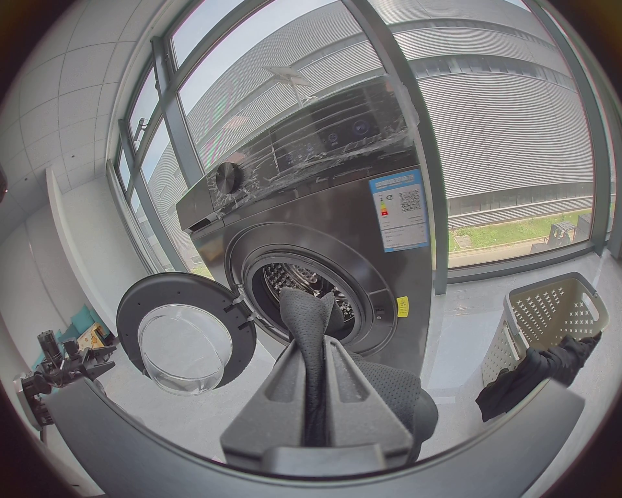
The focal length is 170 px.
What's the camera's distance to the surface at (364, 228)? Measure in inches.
Around 9.3 in
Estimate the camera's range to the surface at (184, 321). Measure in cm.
Around 36.6 cm
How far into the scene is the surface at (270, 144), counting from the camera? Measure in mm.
Around 225 mm
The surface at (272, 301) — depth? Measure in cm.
Around 52.0 cm
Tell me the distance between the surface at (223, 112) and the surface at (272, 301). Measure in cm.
Around 125.7 cm
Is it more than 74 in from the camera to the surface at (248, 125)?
No
